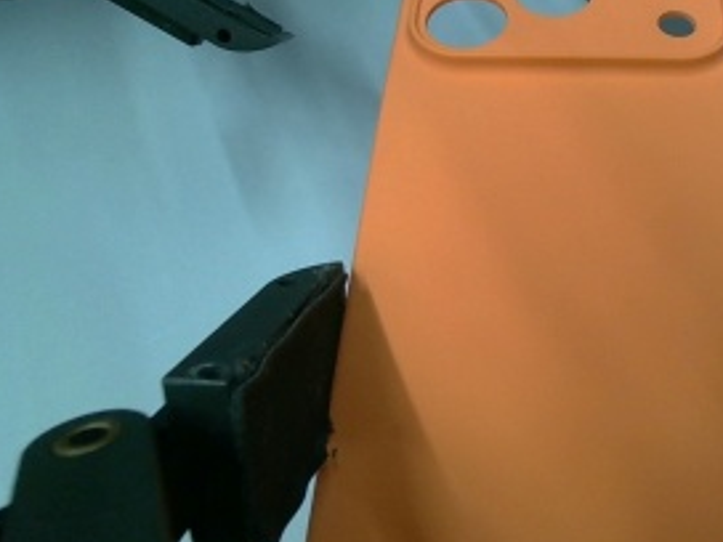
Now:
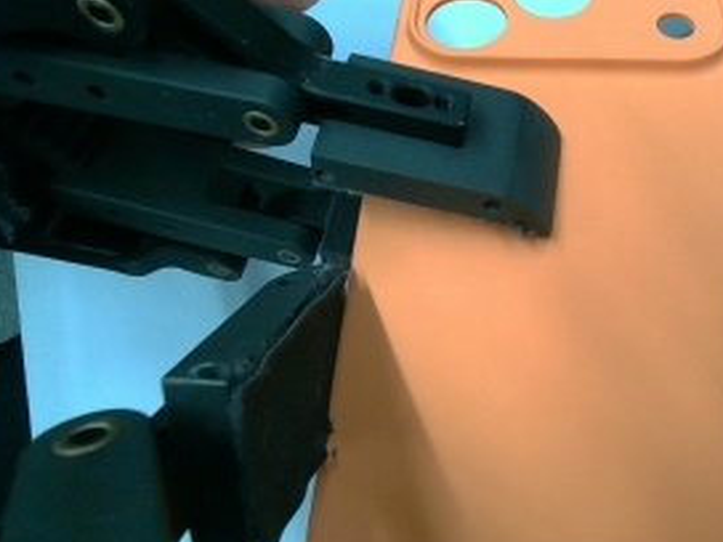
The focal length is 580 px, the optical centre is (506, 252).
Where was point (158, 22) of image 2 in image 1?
moved
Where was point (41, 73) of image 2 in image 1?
out of view
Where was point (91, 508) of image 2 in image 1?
on the gripper
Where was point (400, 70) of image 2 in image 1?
moved
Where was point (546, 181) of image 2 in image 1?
moved
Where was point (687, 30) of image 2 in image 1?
moved
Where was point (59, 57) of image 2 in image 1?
out of view
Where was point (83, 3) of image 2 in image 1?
moved
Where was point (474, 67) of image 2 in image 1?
moved
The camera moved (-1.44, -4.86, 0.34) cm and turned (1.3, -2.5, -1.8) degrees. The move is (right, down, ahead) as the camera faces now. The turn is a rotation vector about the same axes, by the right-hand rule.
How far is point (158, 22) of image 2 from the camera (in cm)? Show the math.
In image 1: it moved, so can't triangulate
Depth: about 7.8 cm
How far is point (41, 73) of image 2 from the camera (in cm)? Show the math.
In image 1: out of view, so can't triangulate
Depth: about 8.1 cm
